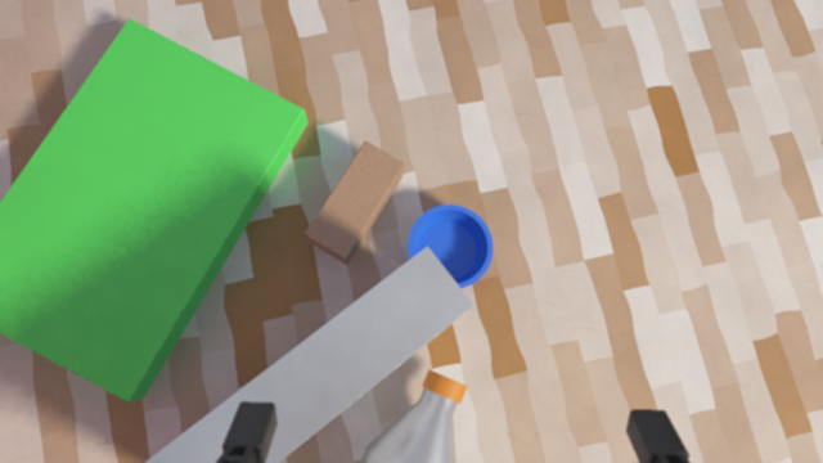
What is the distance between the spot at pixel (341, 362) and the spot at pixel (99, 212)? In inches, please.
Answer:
9.3
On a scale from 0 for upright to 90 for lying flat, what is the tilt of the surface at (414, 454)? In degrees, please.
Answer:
61
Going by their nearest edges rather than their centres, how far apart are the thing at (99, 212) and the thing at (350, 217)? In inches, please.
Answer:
1.9
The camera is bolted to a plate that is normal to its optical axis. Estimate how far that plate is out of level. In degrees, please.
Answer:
11
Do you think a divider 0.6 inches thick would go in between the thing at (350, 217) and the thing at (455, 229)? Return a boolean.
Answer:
true
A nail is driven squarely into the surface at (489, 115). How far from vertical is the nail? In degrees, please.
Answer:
0
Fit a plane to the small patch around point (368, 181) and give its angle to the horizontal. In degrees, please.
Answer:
0
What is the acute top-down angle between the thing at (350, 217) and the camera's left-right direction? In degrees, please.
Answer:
59
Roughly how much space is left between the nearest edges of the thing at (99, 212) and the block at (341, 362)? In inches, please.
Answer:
1.9
